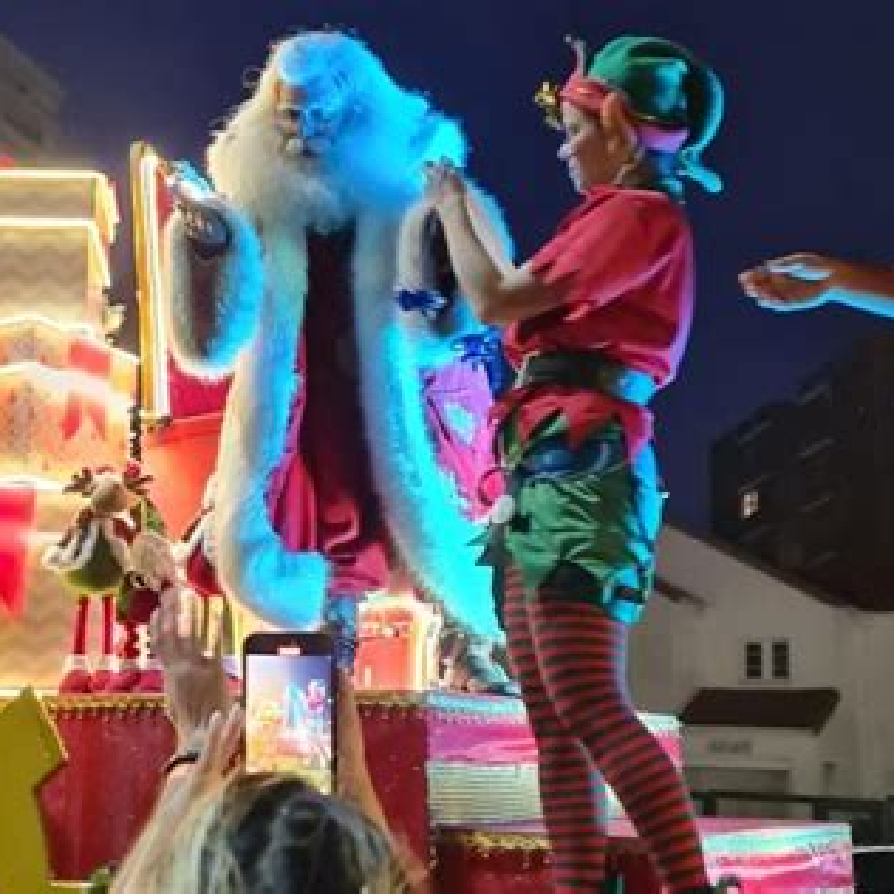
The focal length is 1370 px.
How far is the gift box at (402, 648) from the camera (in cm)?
372.7
